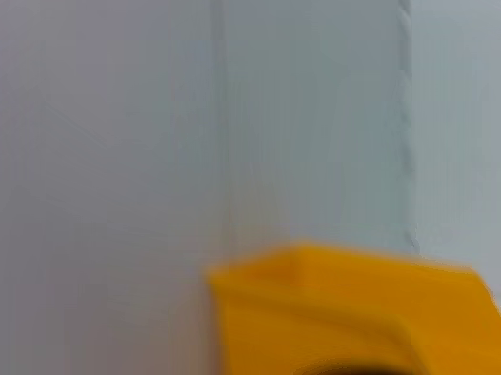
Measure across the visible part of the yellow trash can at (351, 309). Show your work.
Physical size ≈ 23.1 cm
Edges: (217, 309), (496, 309)
Apparent size = 496 - 217 = 279 px
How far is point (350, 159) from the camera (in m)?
0.731
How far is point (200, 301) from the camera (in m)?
0.501
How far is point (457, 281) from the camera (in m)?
0.496
